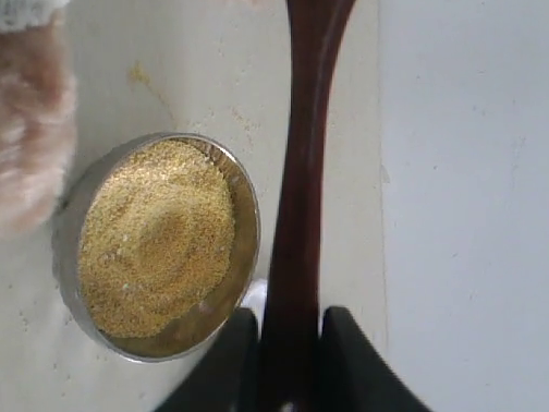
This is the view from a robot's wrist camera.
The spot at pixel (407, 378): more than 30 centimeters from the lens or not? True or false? true
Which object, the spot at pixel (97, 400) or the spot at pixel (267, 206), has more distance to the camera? the spot at pixel (267, 206)
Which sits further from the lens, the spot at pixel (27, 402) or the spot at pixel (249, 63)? the spot at pixel (249, 63)
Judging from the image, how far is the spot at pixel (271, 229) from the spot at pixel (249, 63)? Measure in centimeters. ~14.7 centimeters
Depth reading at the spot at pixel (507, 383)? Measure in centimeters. ~58.2 centimeters
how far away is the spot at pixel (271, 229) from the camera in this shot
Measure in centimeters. ~48.9 centimeters
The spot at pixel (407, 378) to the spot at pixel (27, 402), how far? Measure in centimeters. ~47.4 centimeters
